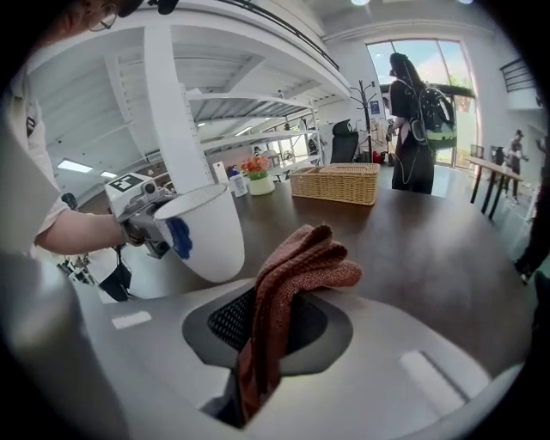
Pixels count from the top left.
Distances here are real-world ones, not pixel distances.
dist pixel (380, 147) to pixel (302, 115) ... 111.6 in
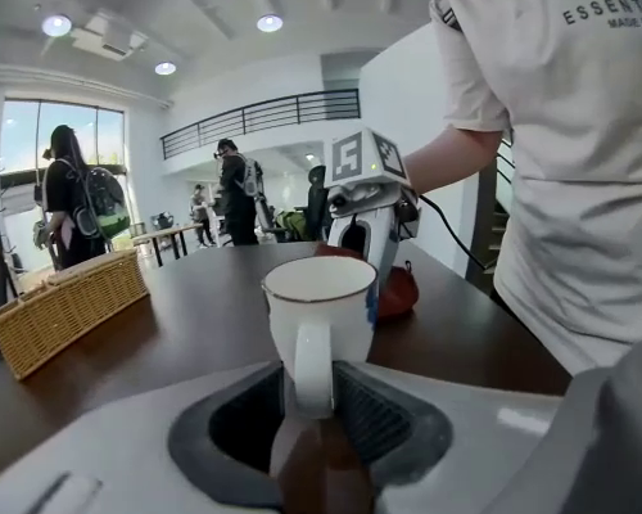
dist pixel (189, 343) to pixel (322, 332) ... 7.4 in
